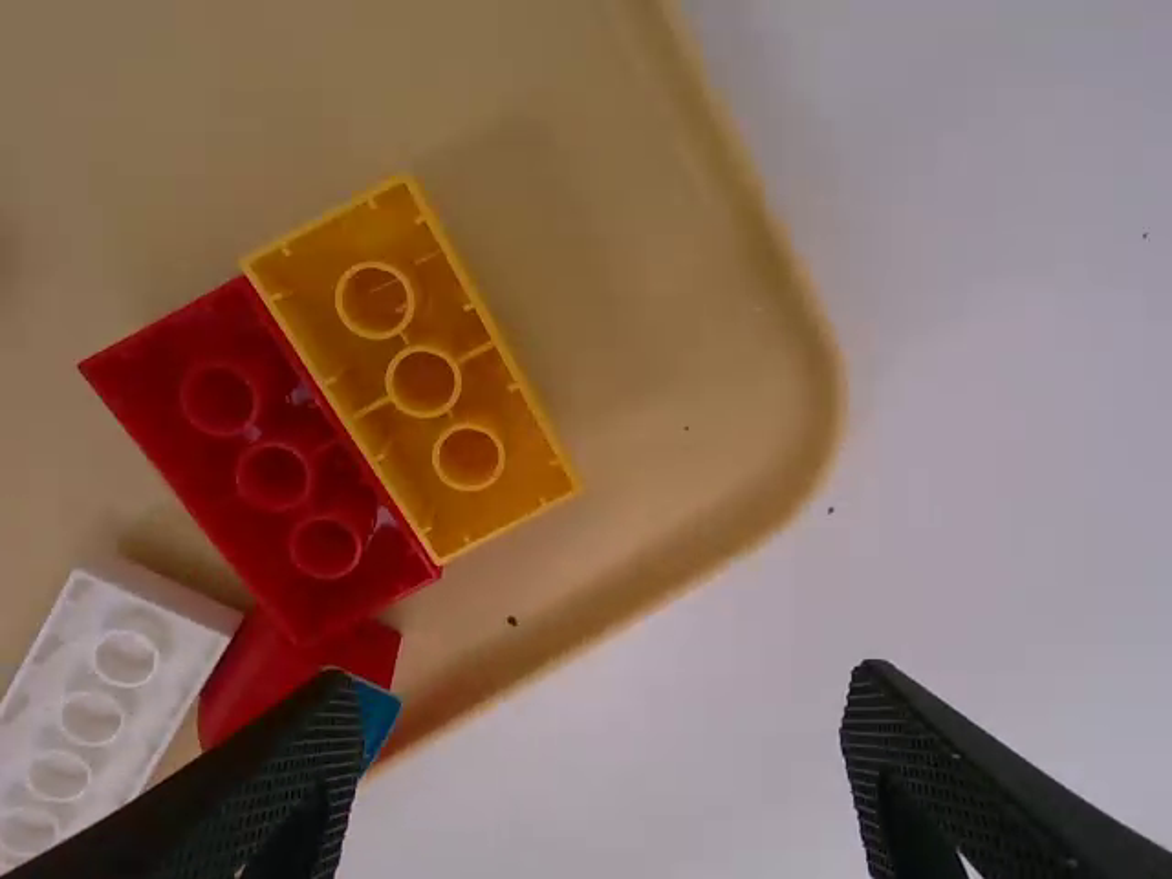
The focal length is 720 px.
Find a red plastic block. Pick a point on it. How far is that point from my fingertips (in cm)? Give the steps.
Where the fingertips would meet: pixel (605, 705), depth ≈ 9.5 cm
Red plastic block: pixel (202, 385), depth ≈ 12.6 cm
Forward = object depth - fingertip depth = 12.6 - 9.5 = 3.1 cm
Right of the fingertips ≈ -7.1 cm
Down from the fingertips ≈ -4.5 cm
Total distance = √(forward² + right² + down²) = √(3.1² + (-7.1)² + (-4.5)²) = 9.0 cm
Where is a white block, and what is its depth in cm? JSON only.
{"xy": [129, 645], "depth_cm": 14.7}
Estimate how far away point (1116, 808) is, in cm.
21.7
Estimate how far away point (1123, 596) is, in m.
0.194
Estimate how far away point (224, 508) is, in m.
0.131
